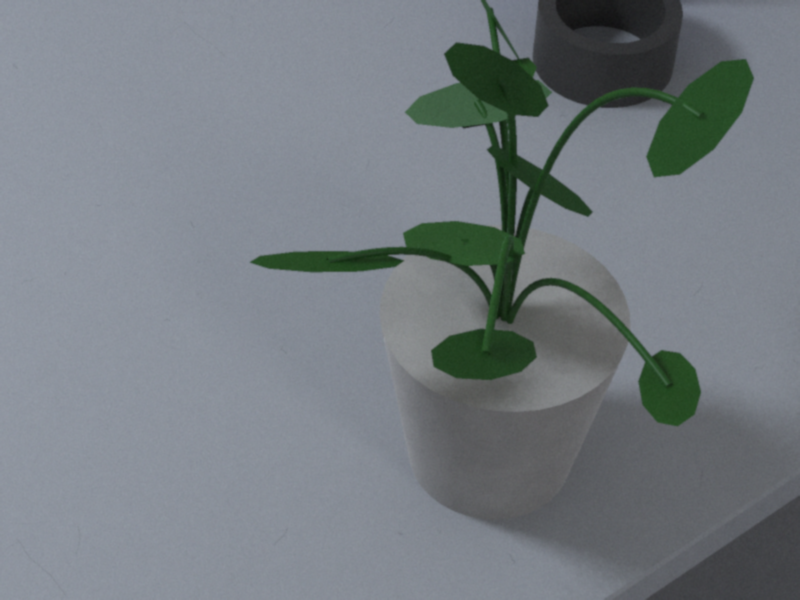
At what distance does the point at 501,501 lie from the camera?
1.07m

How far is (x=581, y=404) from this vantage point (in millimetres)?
1008

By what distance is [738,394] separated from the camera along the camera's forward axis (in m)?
1.16

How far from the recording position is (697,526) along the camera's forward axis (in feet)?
3.59

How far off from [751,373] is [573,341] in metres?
0.19

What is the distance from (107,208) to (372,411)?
239 millimetres

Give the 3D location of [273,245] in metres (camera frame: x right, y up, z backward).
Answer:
(-0.081, 0.035, -1.231)

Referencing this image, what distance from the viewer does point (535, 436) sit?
3.330 feet

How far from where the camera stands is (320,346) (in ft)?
3.86

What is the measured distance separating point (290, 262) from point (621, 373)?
11.84 inches

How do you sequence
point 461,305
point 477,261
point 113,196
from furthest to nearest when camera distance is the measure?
point 113,196
point 461,305
point 477,261

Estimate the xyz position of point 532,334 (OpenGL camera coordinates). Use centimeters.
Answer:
(7.0, -1.8, -102.5)

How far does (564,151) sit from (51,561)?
0.46 metres

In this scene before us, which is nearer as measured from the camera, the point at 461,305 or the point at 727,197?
the point at 461,305

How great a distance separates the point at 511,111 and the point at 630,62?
395mm

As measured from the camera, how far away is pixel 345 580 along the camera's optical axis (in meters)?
1.06

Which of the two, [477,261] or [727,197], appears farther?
[727,197]

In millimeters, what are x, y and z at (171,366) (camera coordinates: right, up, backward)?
(-137, -40, -1160)

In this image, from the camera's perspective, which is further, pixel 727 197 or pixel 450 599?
pixel 727 197

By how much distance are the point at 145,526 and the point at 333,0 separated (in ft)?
1.57

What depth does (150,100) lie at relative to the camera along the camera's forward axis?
1.32 m

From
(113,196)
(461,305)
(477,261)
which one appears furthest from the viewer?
(113,196)

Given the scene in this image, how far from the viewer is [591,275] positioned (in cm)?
105.6
